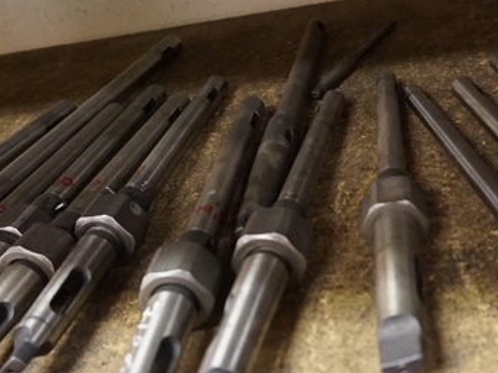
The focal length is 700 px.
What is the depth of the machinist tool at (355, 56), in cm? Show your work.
Edges: (314, 99), (393, 20)
Real size across the view ≈ 12.8 cm
Size in the image = sqrt((393 - 314)^2 + (99 - 20)^2) = 112 px
Depth = focal length * real size / size in the image = 700 * 12.8 / 112 = 80.0 cm
